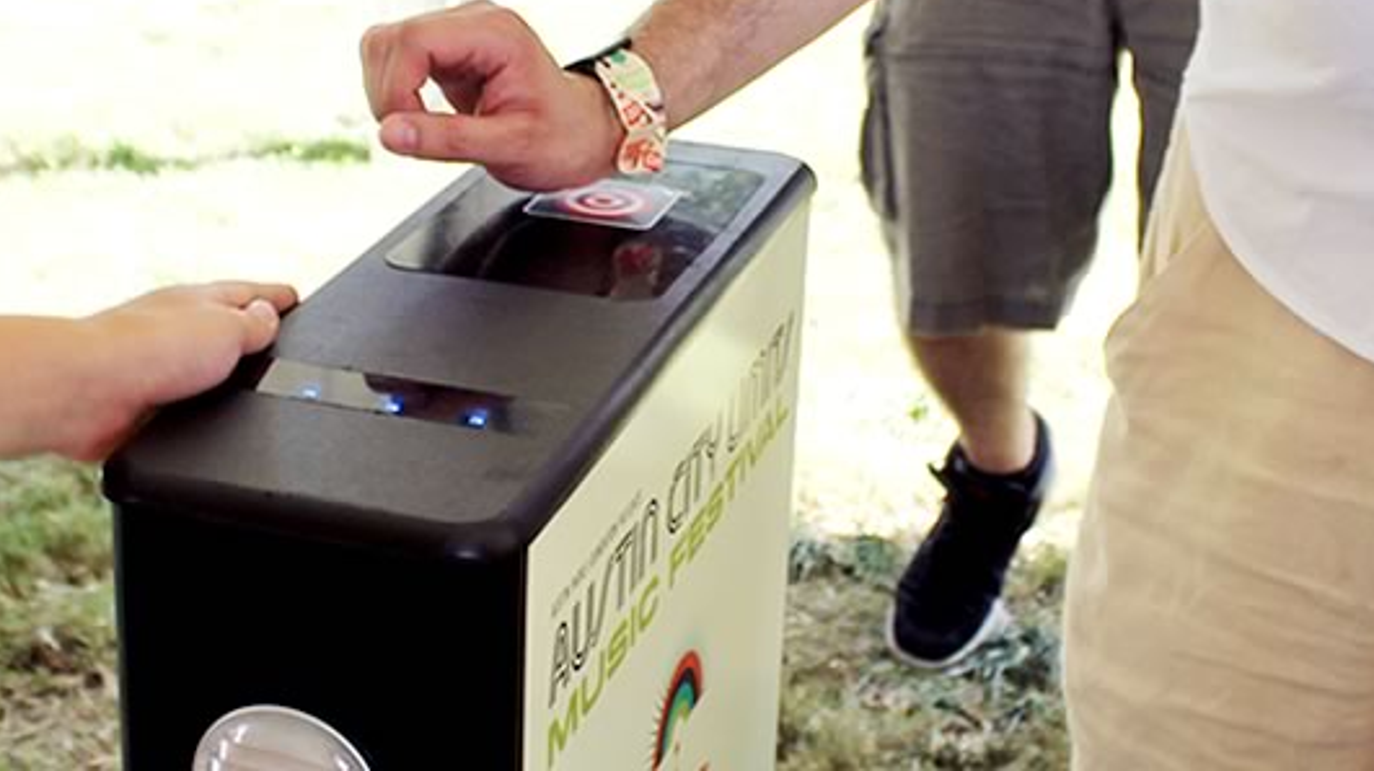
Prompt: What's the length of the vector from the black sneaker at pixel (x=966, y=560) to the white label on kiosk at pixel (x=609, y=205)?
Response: 1.37 m

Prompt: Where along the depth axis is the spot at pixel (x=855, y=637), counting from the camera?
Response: 3.14 m

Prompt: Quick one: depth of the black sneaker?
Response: 3.09 m

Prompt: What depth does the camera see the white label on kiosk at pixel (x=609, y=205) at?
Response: 1.78 m

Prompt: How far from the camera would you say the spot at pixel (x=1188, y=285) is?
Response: 1.85 m

